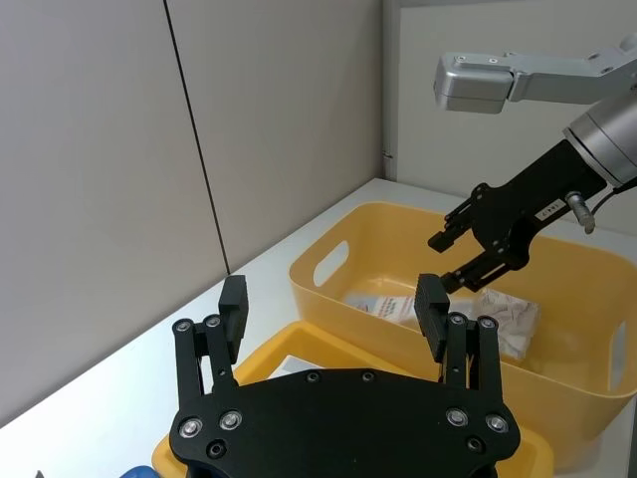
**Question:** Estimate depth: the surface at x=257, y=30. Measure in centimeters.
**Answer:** Approximately 49.6 cm

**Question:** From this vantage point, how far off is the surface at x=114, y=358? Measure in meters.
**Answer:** Approximately 0.446 m

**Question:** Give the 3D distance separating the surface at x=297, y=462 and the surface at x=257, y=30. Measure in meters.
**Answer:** Approximately 0.520 m

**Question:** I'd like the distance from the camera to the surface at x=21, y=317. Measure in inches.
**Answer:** Approximately 14.4 in

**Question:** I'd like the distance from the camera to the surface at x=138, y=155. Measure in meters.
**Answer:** Approximately 0.413 m

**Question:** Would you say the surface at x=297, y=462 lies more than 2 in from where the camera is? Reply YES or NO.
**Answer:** YES

